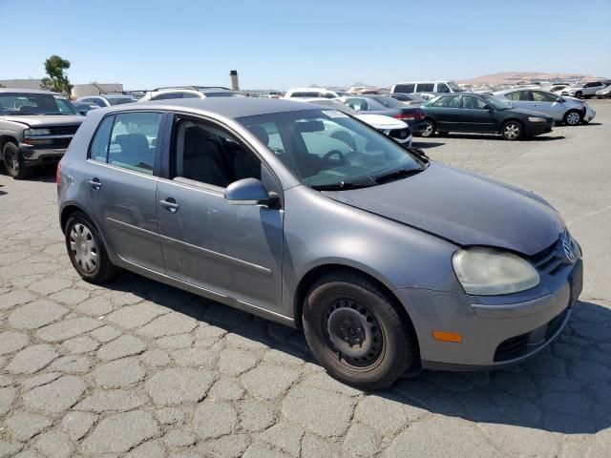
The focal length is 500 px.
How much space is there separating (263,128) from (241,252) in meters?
0.86

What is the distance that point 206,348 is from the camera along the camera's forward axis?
3.38m

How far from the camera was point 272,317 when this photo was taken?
316 centimetres

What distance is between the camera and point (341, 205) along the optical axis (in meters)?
2.81

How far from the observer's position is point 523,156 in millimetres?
11695

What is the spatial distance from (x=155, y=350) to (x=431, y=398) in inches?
72.0

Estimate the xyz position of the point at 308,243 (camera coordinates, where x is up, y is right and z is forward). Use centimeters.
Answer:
(-8, 2, 281)

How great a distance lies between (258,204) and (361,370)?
45.2 inches

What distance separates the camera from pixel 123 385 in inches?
118

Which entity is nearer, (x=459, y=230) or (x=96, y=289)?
(x=459, y=230)

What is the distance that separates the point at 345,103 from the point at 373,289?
12786 mm

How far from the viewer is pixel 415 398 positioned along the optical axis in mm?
2809

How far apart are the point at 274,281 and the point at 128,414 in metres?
1.09

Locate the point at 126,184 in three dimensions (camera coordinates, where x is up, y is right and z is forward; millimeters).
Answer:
(338, -1361, 3770)

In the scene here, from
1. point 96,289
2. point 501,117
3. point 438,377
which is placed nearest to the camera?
point 438,377

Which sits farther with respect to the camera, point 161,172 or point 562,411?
point 161,172

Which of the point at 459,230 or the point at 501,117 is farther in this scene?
the point at 501,117

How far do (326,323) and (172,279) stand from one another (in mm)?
1383

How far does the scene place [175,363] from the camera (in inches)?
126

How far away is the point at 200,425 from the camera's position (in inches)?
103

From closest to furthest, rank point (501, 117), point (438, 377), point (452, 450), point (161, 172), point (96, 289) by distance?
point (452, 450), point (438, 377), point (161, 172), point (96, 289), point (501, 117)

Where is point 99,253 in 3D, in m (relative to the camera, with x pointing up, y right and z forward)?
(-0.21, -1.76, 4.24)

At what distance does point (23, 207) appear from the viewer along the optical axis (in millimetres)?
7621
